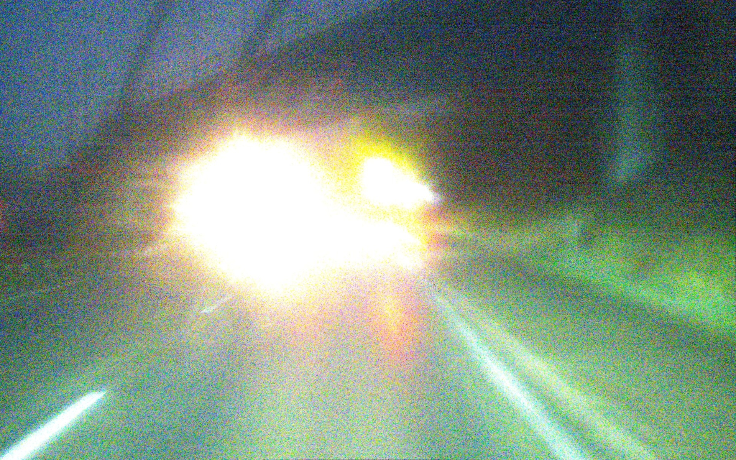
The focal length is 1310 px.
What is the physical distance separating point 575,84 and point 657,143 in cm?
2232

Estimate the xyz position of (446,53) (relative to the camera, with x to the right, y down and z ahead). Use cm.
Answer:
(261, -550, 4233)

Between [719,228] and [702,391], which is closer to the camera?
[702,391]

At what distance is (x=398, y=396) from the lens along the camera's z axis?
10654mm

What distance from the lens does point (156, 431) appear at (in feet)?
29.8

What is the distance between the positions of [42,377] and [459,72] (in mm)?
35380

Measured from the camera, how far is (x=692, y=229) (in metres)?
20.5

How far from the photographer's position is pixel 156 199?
72.2m

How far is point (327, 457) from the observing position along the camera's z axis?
8.17 m

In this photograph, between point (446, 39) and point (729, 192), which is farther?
point (446, 39)

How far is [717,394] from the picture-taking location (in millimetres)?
9888

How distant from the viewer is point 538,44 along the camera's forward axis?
130 feet

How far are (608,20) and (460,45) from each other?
22.8 ft

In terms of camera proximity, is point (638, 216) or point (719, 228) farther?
point (638, 216)

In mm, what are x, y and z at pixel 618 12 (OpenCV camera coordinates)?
(7036, -5891, 36540)

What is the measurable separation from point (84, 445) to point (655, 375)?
189 inches

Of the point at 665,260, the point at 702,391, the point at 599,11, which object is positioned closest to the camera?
the point at 702,391

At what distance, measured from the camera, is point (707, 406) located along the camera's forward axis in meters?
9.13

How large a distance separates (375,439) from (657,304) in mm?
9643

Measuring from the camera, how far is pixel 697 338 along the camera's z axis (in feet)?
43.9

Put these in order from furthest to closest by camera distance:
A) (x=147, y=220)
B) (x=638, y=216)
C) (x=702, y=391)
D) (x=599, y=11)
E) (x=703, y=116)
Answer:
1. (x=147, y=220)
2. (x=599, y=11)
3. (x=703, y=116)
4. (x=638, y=216)
5. (x=702, y=391)

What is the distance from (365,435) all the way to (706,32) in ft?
71.7

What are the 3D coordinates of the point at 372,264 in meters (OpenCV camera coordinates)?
(0.13, 0.76, 25.54)
